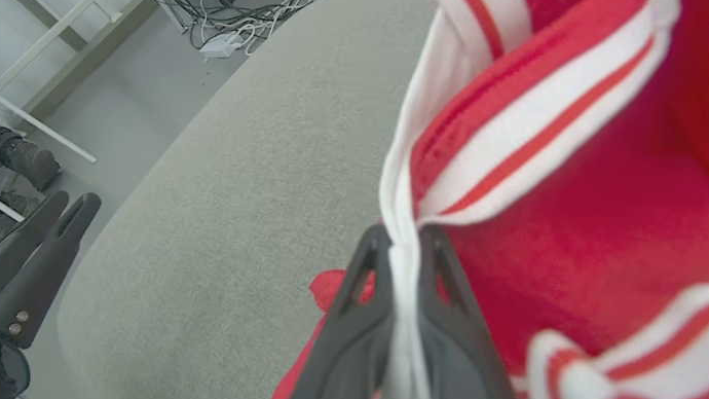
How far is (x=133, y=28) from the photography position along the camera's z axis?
2908 mm

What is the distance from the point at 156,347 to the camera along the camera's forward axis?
1.140 ft

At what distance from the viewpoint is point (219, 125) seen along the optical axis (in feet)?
1.661

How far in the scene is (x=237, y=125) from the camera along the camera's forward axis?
0.482 meters

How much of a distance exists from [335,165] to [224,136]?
0.178m

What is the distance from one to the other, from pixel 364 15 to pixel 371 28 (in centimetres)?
3.8

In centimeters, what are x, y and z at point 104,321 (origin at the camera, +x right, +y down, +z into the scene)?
(-19.6, 9.6, 41.2)

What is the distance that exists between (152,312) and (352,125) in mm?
196

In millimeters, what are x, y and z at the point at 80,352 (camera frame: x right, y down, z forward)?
(-215, 120, 413)

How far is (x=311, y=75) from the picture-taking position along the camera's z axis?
464mm

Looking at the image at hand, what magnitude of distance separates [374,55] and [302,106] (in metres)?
0.074

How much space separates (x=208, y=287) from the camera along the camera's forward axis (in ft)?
1.143

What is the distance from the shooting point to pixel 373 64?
1.347ft

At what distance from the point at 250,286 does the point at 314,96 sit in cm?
18.0

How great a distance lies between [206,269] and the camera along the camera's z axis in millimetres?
363

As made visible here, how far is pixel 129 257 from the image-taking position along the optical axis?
0.443 metres

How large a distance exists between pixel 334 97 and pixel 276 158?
6.7cm

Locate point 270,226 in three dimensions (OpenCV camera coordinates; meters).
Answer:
(-0.056, 0.018, 0.346)
